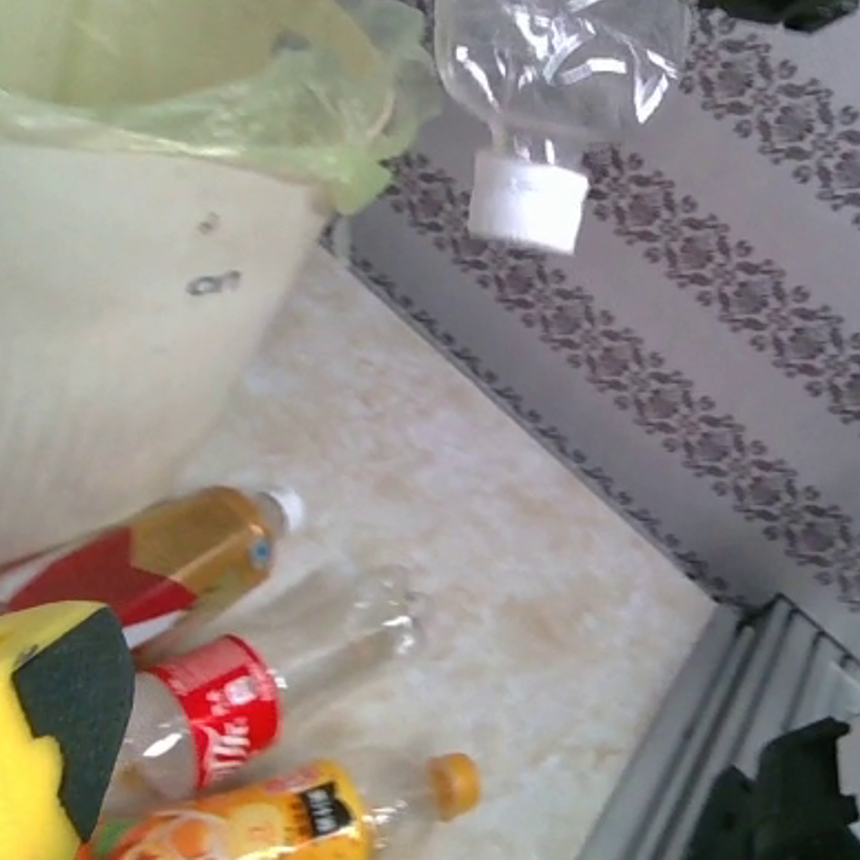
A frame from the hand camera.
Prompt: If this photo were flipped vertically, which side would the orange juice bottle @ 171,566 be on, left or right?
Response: left

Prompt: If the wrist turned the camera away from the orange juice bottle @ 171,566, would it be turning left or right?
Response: right

